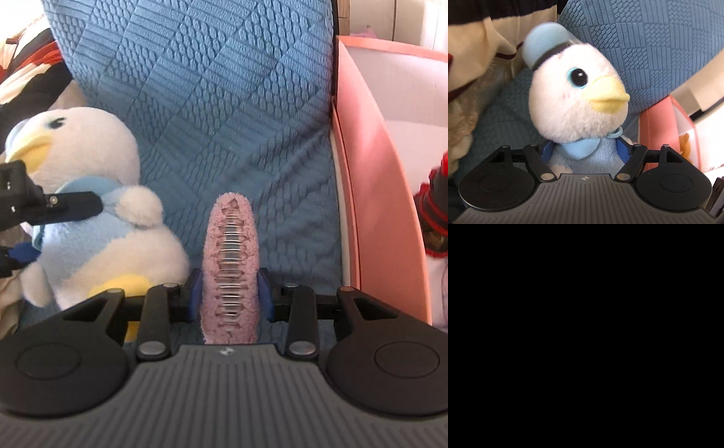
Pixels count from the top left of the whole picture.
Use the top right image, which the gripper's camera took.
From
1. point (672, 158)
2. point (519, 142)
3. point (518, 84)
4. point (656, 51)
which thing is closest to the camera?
point (672, 158)

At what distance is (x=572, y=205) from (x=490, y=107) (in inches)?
8.57

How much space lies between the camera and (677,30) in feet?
0.689

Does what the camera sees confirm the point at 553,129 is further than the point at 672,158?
Yes

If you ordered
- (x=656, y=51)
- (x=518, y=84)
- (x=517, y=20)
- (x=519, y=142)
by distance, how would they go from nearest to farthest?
1. (x=517, y=20)
2. (x=519, y=142)
3. (x=518, y=84)
4. (x=656, y=51)

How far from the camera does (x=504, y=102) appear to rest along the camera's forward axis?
0.661 feet

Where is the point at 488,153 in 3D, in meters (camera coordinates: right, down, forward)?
(-0.150, 0.072, 0.149)

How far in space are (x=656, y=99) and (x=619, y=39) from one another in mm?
224

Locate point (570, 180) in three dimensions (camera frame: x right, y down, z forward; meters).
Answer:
(-0.008, 0.036, 0.057)

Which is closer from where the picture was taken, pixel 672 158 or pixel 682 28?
pixel 672 158

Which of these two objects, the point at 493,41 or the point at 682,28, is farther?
the point at 682,28

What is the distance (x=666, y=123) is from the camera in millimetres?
329

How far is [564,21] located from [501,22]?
192 millimetres

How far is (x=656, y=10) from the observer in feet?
0.638

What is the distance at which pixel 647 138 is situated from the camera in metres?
0.364

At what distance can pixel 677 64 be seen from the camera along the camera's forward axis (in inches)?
10.74

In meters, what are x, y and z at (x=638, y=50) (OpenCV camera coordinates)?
(0.135, -0.143, 0.286)

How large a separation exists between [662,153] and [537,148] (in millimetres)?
99

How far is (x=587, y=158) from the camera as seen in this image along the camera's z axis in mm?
109

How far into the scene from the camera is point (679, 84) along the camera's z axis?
31.1 cm

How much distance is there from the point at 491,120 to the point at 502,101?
1.66 inches

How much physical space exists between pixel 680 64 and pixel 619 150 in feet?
1.043

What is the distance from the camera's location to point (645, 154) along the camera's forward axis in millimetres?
84
